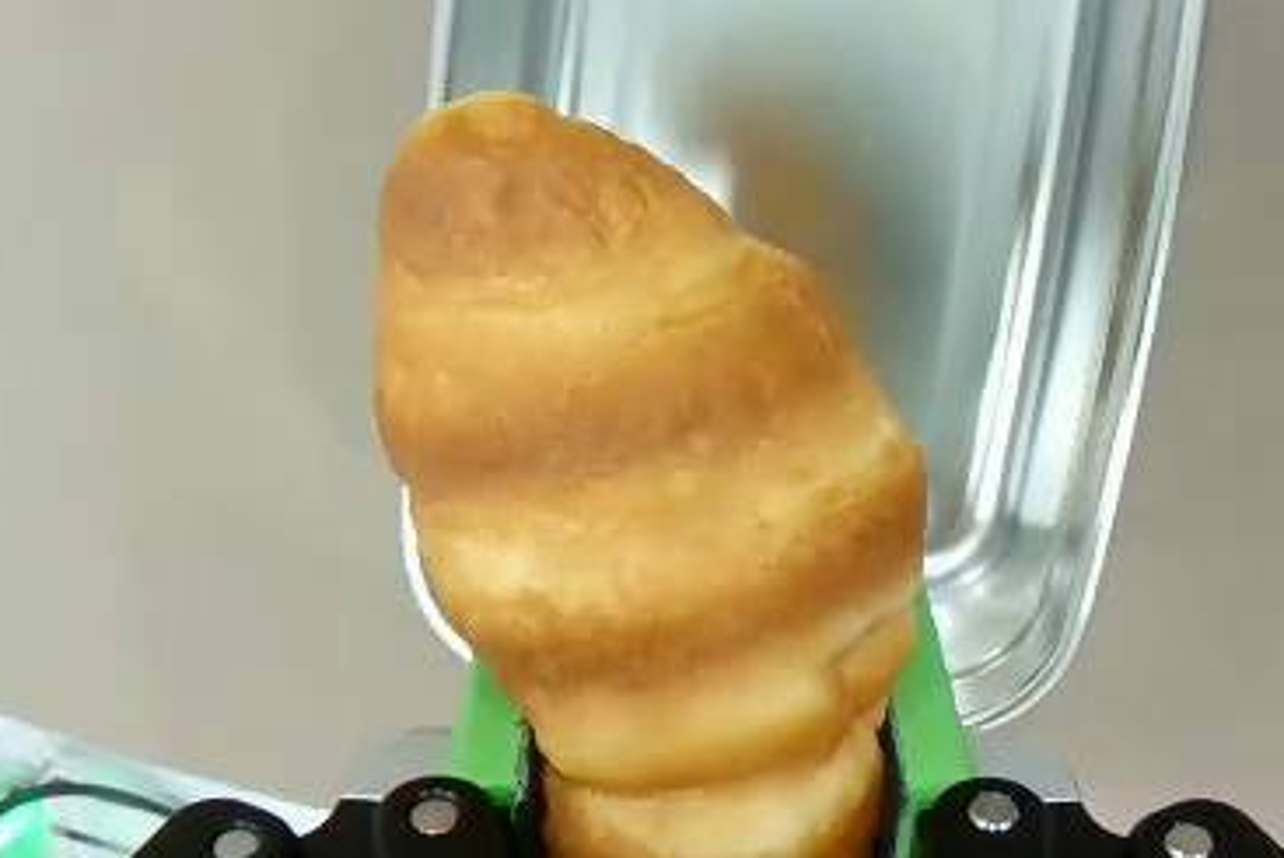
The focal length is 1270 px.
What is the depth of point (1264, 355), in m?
0.27
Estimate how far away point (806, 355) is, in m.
0.12
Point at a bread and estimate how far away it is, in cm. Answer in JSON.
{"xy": [645, 502], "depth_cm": 10.7}
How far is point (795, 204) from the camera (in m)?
0.27
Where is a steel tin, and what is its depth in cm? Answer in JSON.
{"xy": [1012, 82], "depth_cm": 25.7}
